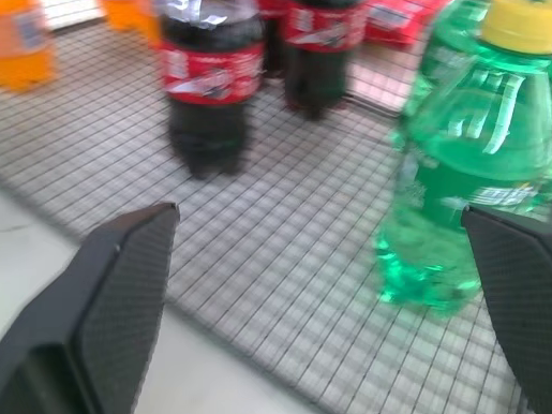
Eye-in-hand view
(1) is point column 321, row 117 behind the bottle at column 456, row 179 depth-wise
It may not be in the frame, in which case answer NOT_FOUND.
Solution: Yes.
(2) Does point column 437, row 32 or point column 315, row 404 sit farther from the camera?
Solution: Point column 437, row 32.
